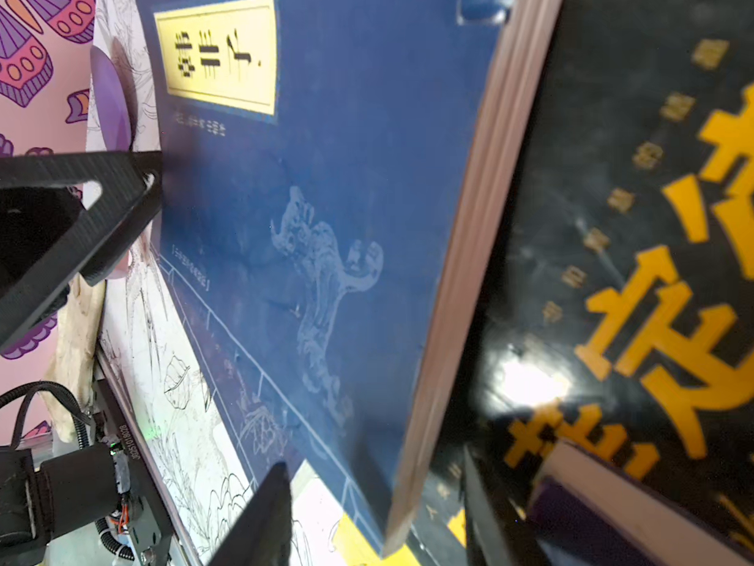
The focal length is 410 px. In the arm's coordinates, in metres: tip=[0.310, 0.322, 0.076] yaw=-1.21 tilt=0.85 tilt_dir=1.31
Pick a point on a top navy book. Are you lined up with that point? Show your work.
Top navy book: at (327, 179)
Where the gripper would land if lowered straight down: (388, 476)
Error right in the picture ~ -0.018 m
Error up in the picture ~ 0.067 m
Picture right, in the arm's axes = (cos(yaw), sin(yaw)) = (cos(-1.21), sin(-1.21)) = (0.353, -0.936)
Picture up, in the arm's axes = (-sin(yaw), cos(yaw)) = (0.936, 0.353)
Move = error right * picture right + error up * picture up = -0.018 * (0.353, -0.936) + 0.067 * (0.936, 0.353) = (0.056, 0.040) m
New position = tip + move = (0.310, 0.322) + (0.056, 0.040) = (0.366, 0.362) m
Distance to move = sqrt(0.056**2 + 0.040**2) = 0.069 m
Lined up (within 0.02 m)? 0.069 >= 0.02, so no
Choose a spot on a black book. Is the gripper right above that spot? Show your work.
Black book: at (753, 211)
Where the gripper would land if lowered straight down: (388, 476)
Error right in the picture ~ 0.064 m
Error up in the picture ~ 0.056 m
Picture right, in the arm's axes = (cos(yaw), sin(yaw)) = (cos(-1.21), sin(-1.21)) = (0.353, -0.936)
Picture up, in the arm's axes = (-sin(yaw), cos(yaw)) = (0.936, 0.353)
Move = error right * picture right + error up * picture up = 0.064 * (0.353, -0.936) + 0.056 * (0.936, 0.353) = (0.075, -0.040) m
New position = tip + move = (0.310, 0.322) + (0.075, -0.040) = (0.385, 0.282) m
Distance to move = sqrt(0.075**2 + (-0.040)**2) = 0.085 m
Lined up (within 0.02 m)? 0.085 >= 0.02, so no
